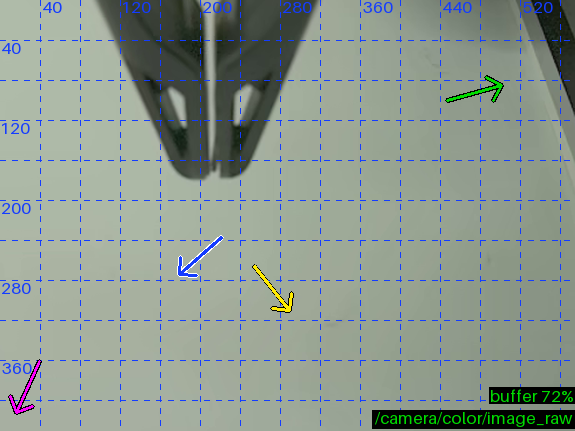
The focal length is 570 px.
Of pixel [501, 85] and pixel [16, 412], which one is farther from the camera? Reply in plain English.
The more distant is pixel [501, 85].
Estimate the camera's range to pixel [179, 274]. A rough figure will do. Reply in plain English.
Maybe 61 centimetres.
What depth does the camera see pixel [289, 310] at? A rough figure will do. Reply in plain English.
61 centimetres or so.
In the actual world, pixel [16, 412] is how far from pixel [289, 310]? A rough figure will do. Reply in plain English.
It comes to 29 centimetres.
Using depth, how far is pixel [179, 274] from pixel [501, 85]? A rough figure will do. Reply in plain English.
About 50 centimetres apart.
